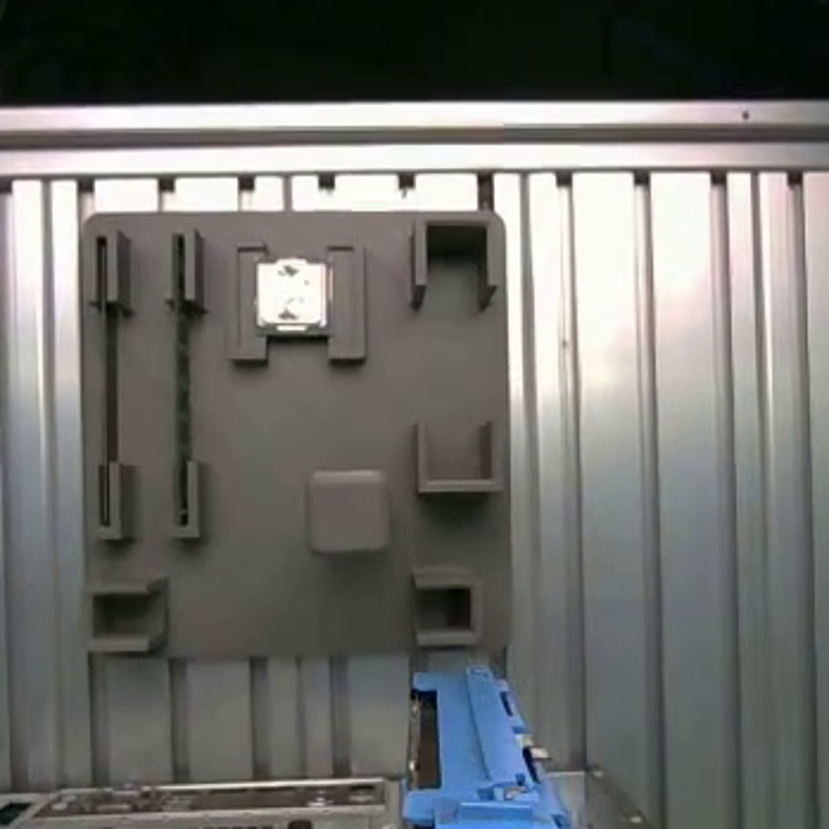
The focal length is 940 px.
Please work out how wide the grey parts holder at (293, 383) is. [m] 0.201 meters
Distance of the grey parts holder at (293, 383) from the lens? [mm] 456 millimeters
